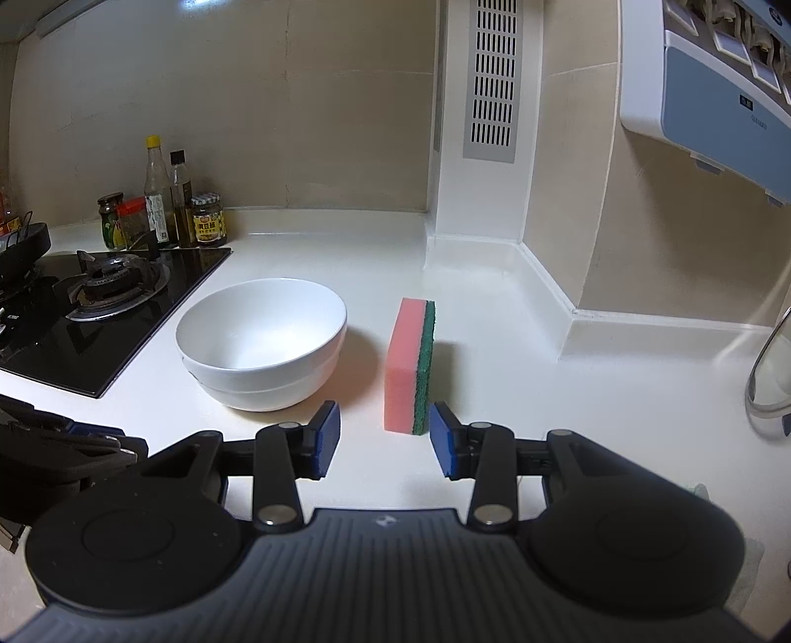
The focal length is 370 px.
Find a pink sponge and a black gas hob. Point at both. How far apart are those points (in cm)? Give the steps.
Pink sponge: at (403, 365), depth ≈ 26.7 cm
Black gas hob: at (98, 306), depth ≈ 42.6 cm
Difference across the image ≈ 44.0 cm
Depth difference = 42.6 − 26.7 = 15.9 cm
Straight-line distance = √(difference across the image² + depth difference²) = √(44.0² + 15.9²) = 46.8 cm
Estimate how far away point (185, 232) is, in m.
0.640
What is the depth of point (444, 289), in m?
0.533
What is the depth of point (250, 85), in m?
0.570
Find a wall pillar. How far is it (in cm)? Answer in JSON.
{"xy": [474, 198], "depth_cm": 54.1}
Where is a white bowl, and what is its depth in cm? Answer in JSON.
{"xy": [262, 342], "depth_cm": 38.4}
